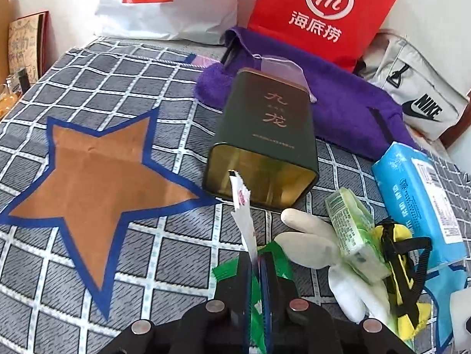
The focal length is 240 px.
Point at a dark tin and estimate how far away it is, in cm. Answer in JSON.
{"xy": [266, 139], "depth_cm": 16.0}
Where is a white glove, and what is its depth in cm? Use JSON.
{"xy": [307, 239], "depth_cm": 16.8}
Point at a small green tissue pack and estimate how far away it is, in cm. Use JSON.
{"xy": [354, 235], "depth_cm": 15.3}
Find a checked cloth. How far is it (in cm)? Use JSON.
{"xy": [142, 84], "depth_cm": 23.8}
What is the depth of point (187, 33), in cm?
29.5
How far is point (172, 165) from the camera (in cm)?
19.5
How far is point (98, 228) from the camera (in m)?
0.15
